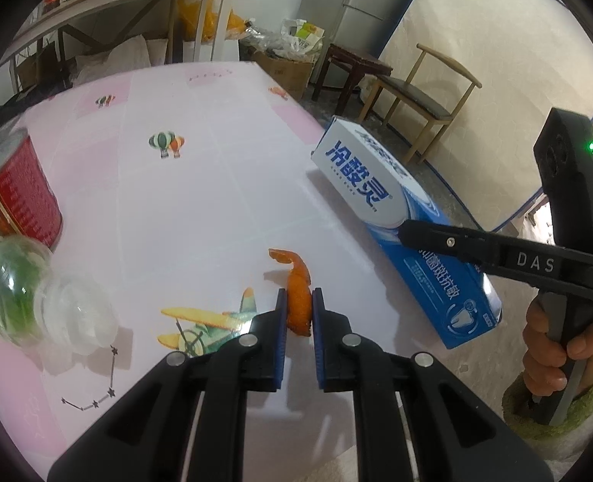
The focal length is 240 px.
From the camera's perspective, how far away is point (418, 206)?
5.56 inches

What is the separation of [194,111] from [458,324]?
34.9cm

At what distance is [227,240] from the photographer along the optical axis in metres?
0.165

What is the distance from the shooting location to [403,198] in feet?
0.484

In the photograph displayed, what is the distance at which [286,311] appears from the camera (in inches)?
4.07

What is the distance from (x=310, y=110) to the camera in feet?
4.288

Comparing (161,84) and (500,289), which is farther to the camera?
(500,289)

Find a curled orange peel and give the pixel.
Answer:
[298, 290]

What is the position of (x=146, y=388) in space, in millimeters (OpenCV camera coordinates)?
(-46, 45, 50)

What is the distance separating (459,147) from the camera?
1.110m

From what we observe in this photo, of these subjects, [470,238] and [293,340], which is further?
[293,340]

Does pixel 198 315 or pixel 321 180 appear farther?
pixel 321 180

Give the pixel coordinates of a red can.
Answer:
(24, 201)

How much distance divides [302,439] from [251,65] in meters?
0.580

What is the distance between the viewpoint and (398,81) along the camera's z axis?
0.993 meters

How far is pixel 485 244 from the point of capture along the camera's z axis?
87 mm

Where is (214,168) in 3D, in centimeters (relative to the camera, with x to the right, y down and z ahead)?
(-7.5, -6.6, 20.0)

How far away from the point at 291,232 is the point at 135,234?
0.122 metres

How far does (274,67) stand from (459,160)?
124.8cm

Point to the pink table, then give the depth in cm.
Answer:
[208, 178], 19.1 cm
